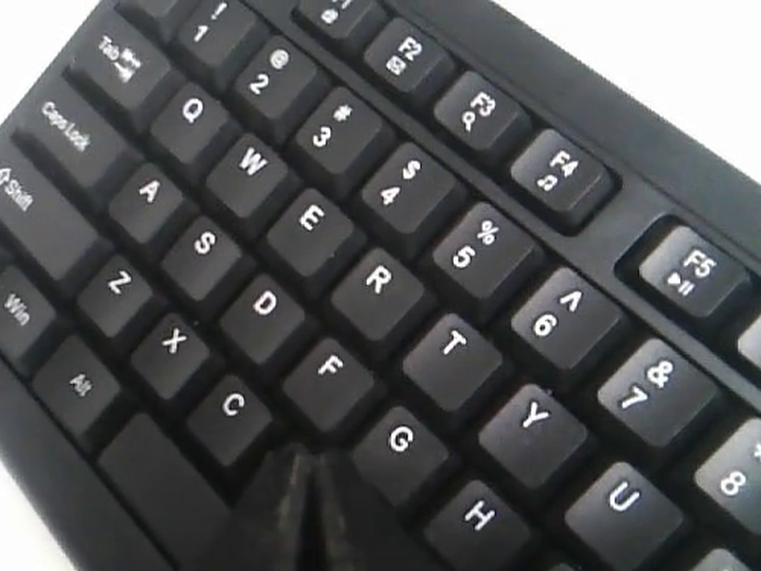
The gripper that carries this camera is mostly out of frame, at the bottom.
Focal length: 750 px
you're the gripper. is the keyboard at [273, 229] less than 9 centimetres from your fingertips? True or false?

True

